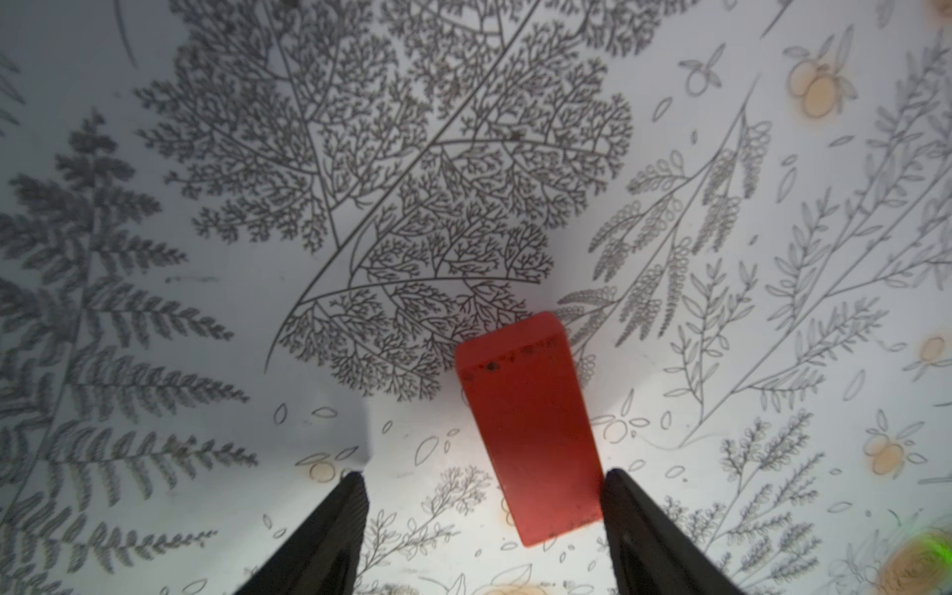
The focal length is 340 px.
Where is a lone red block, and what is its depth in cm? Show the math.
Location: (531, 427)
Edge pixels: (485, 449), (586, 410)
Size in pixels = sqrt((586 - 485)^2 + (449 - 410)^2) = 108 px
Real size: about 2.8 cm
Distance = focal length * real size / size in pixels = 340 * 2.8 / 108 = 8.8 cm
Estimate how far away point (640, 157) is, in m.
0.090
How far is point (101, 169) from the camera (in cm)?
7.8
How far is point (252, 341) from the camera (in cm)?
9.1
